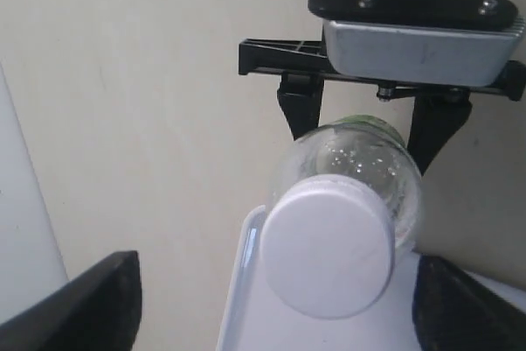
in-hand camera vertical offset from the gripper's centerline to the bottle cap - up by 1.0 cm
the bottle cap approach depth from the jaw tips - 0.8 cm
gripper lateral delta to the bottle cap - right by 1.2 cm
